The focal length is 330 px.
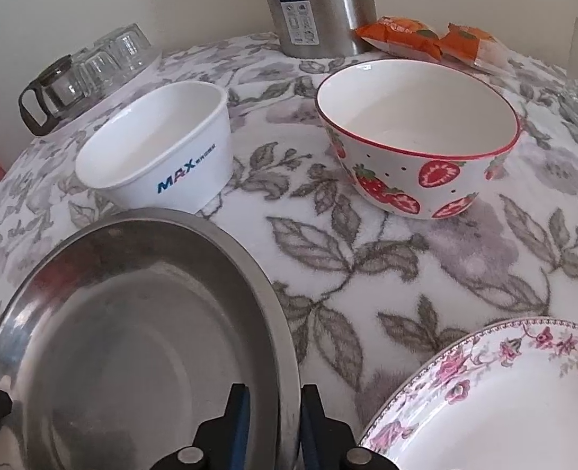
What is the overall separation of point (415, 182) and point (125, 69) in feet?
1.681

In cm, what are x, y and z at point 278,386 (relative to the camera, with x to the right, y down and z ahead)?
(-0.3, 5.4, 10.7)

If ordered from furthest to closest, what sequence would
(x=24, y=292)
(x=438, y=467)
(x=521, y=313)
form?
(x=24, y=292) > (x=521, y=313) > (x=438, y=467)

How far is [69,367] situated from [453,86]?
1.022 feet

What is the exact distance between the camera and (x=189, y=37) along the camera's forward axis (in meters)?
0.514

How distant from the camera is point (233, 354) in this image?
15.0cm

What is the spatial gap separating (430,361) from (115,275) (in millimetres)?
192

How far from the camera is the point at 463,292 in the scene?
148mm

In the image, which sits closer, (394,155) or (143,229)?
(394,155)

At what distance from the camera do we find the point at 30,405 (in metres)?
0.151

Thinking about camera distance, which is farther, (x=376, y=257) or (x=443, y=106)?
(x=443, y=106)

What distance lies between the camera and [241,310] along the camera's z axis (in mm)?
149

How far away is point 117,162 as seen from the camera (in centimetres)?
23.4

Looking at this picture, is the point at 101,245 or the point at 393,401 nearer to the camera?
the point at 393,401

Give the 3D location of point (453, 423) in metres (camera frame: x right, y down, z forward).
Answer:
(0.071, 0.074, 0.107)

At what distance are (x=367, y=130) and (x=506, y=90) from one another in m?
0.181

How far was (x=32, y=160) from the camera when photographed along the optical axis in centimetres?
42.2

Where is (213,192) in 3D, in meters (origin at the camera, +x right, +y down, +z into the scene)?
(-0.051, -0.031, 0.221)

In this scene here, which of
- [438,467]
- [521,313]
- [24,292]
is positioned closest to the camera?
[438,467]

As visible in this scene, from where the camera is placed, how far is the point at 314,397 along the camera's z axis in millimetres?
98

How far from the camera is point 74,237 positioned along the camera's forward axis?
18.8 centimetres

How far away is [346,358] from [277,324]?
0.042m

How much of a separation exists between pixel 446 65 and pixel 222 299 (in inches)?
13.07
